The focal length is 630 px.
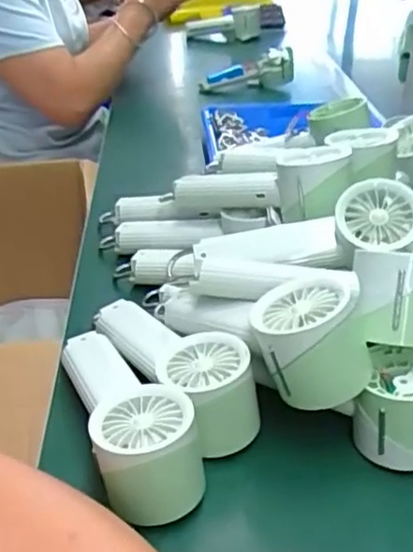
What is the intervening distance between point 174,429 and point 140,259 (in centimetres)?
26.7

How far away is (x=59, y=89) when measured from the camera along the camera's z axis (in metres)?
1.053

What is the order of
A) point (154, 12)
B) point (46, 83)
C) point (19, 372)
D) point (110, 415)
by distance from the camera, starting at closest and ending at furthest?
point (110, 415)
point (19, 372)
point (46, 83)
point (154, 12)

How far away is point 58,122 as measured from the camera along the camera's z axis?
43.90 inches

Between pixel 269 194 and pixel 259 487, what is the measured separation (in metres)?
0.270

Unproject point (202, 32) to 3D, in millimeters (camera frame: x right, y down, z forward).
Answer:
(-11, -601, 1612)

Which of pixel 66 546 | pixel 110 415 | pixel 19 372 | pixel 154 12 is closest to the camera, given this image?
pixel 66 546

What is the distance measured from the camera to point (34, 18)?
0.998 m

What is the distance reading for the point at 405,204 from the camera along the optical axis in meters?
0.488

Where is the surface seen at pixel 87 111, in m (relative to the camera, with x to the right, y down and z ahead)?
(-0.204, -0.279, 1.088)

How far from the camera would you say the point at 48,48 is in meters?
1.015

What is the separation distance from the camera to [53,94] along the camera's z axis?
1058 mm

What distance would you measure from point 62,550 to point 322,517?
0.647 ft

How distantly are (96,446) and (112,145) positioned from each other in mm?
987

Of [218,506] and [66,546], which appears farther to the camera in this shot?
[218,506]

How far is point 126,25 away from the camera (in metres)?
1.141

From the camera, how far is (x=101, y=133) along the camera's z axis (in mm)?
1245

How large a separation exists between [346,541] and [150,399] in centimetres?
15.8

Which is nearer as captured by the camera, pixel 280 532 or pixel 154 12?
pixel 280 532

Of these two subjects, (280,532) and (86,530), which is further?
(280,532)

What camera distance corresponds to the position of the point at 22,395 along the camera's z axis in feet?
1.935

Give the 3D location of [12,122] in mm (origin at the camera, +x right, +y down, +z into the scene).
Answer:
(-342, -270, 1114)

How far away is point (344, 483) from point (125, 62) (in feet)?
3.174
